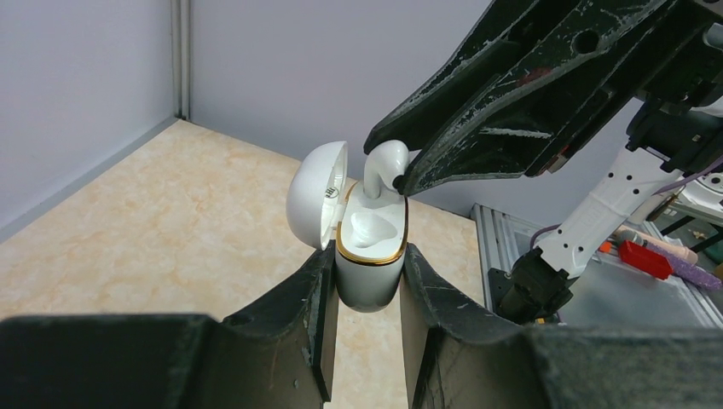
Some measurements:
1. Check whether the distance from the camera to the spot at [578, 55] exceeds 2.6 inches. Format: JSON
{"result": true}
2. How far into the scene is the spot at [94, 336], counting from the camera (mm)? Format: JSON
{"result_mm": 33}
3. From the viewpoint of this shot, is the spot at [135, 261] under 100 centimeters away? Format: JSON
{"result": true}
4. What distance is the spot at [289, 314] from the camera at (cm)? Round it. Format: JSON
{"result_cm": 8}
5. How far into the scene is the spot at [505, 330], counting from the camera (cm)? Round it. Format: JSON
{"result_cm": 6}
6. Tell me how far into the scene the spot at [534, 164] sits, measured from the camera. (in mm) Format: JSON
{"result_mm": 172}
